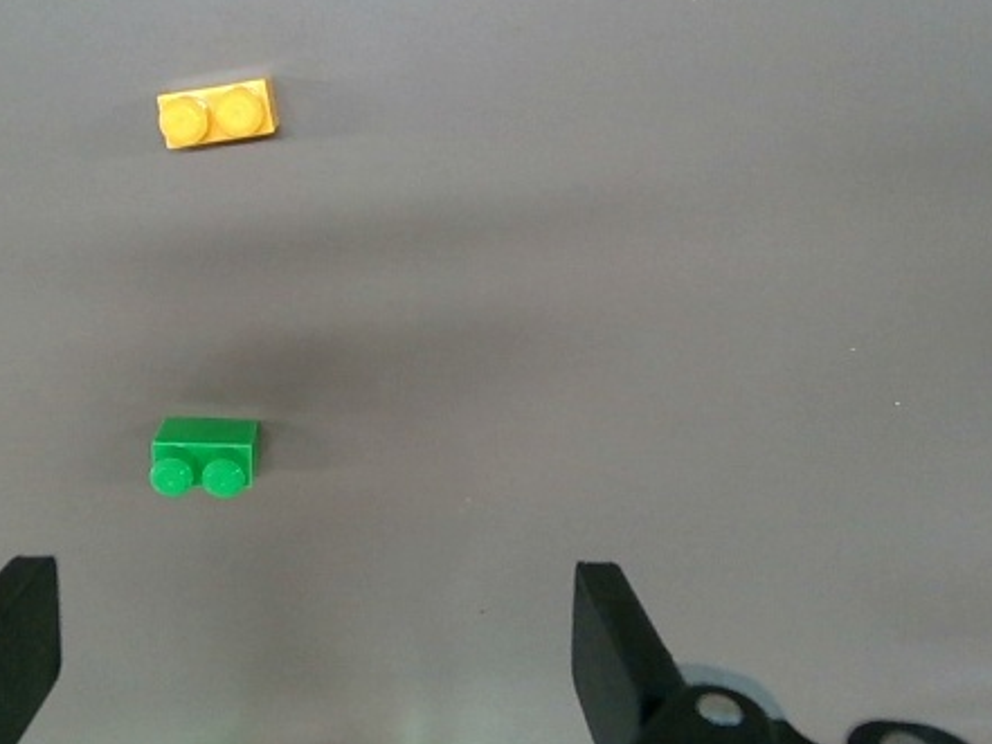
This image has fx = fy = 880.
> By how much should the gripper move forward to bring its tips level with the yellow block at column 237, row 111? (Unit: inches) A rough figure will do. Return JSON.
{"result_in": 13}
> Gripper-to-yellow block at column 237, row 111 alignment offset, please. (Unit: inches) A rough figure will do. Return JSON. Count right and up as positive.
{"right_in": -3, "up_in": 4}
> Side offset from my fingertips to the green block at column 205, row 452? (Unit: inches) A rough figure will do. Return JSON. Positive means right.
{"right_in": -4}
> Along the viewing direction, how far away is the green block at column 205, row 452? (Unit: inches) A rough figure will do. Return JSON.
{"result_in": 21}
